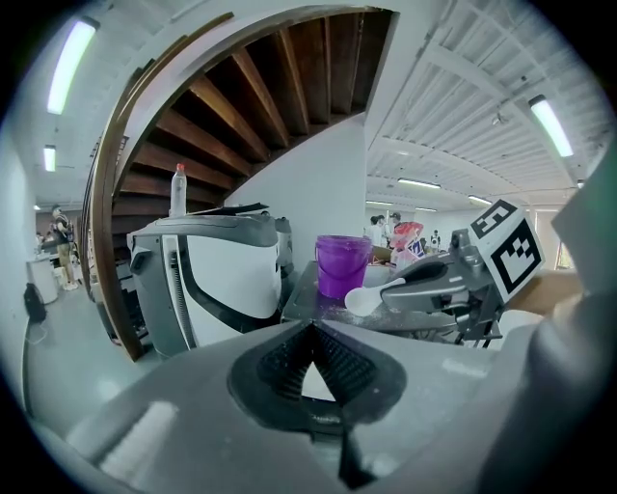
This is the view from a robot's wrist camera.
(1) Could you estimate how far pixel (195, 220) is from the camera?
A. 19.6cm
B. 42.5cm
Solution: B
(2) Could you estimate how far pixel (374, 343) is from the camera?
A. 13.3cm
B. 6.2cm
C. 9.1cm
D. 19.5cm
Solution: B
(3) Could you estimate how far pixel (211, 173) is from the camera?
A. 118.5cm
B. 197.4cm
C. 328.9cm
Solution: A
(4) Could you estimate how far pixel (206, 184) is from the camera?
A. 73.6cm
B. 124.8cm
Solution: B
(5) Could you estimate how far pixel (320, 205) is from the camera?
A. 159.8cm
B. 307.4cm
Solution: A
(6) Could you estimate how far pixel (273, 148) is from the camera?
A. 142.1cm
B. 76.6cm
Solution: A
